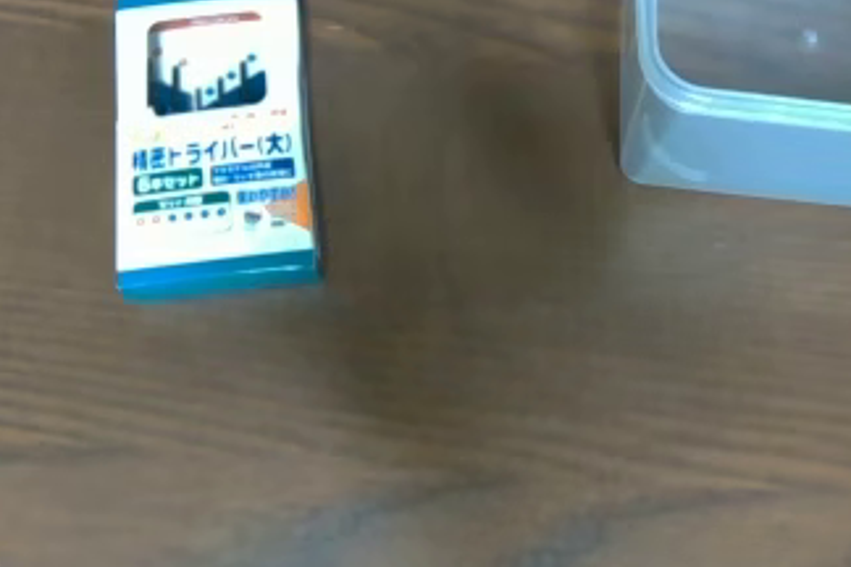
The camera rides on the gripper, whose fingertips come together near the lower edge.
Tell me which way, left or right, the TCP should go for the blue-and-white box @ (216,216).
left
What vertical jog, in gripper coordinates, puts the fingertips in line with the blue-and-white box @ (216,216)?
59 mm down
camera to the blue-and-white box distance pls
331 mm
